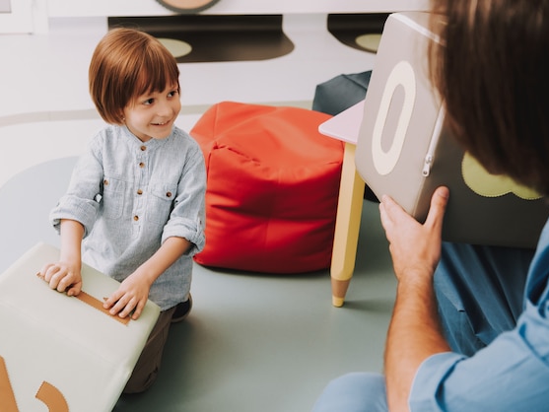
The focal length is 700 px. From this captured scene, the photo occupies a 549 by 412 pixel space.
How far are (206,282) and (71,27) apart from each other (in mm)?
2137

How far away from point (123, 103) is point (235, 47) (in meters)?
2.16

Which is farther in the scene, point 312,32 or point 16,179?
point 312,32

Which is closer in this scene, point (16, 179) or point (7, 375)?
point (7, 375)

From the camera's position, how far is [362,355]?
5.49 feet

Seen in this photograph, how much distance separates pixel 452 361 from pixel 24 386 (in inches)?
30.2

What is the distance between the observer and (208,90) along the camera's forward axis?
2947 mm

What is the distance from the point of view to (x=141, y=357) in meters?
1.50

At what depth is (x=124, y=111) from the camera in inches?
55.5

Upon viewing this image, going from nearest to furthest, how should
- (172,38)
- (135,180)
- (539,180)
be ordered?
1. (539,180)
2. (135,180)
3. (172,38)

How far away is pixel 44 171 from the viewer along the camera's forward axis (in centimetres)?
226

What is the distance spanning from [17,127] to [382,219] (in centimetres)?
172

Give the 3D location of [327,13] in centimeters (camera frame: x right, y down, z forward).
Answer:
(29, -107, 386)

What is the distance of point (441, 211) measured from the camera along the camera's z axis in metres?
1.20

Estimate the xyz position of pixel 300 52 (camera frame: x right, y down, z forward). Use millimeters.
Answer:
(127, -760, 3454)

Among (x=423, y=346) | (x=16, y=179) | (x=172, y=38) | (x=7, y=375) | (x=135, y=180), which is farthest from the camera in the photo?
(x=172, y=38)

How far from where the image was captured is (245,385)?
1.57 m

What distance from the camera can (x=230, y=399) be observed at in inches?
60.2

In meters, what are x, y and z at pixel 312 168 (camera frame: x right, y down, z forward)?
(0.10, -0.10, 1.85)

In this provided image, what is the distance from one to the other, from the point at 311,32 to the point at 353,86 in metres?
1.60

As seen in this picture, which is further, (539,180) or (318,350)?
(318,350)

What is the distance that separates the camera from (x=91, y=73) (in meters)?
1.39

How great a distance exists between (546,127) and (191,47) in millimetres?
2850
